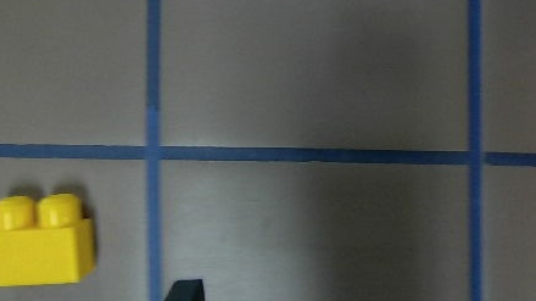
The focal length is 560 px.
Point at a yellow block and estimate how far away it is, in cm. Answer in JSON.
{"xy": [26, 252], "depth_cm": 38.1}
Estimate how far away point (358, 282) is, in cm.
42.3
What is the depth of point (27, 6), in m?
0.411
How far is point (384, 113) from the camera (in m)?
0.423
